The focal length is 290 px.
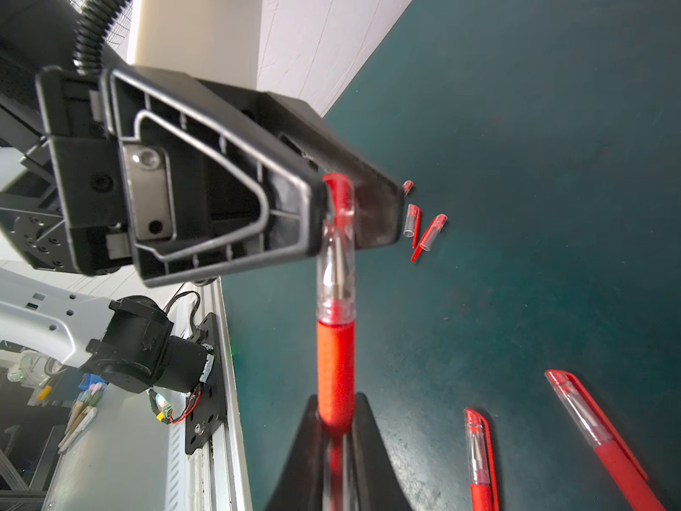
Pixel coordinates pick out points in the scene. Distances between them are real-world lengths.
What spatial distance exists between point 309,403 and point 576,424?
160 mm

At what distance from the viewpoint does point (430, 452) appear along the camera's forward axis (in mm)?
197

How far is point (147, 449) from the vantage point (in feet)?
1.37

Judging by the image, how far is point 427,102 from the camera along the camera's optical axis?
0.40 meters

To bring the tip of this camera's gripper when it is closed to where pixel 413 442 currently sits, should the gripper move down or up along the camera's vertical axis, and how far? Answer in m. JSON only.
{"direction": "down", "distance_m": 0.074}

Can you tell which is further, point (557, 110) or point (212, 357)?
point (212, 357)

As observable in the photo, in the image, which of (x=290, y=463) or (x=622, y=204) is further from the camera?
(x=622, y=204)

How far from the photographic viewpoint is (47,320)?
28.8cm

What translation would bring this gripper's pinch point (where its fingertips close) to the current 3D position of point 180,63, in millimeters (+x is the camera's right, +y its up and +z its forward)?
(-58, 116, 8)

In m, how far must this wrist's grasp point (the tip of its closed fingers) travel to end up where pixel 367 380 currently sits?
0.17

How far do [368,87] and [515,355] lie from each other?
0.51 meters

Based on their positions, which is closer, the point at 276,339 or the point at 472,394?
the point at 472,394

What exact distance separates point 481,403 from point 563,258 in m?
0.11

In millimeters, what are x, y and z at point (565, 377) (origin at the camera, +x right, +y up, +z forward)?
(129, -66, 171)

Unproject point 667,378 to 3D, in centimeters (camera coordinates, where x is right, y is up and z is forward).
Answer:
(16.3, -5.8, 15.0)

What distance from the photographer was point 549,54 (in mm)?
301

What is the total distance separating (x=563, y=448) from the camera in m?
0.16

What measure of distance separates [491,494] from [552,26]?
418 mm

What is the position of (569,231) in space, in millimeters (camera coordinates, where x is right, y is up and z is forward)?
(163, 16, 209)

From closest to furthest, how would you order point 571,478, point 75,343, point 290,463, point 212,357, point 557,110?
point 290,463 < point 571,478 < point 557,110 < point 75,343 < point 212,357

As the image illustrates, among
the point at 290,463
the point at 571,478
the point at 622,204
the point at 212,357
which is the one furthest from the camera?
the point at 212,357

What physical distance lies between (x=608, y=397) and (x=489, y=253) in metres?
0.11

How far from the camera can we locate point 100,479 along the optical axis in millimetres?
464

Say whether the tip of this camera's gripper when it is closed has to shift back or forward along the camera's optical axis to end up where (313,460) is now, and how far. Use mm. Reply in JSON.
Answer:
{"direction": "back", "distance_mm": 27}

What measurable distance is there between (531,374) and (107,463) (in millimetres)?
641

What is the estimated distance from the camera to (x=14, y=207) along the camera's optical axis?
0.19m

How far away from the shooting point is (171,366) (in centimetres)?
36.8
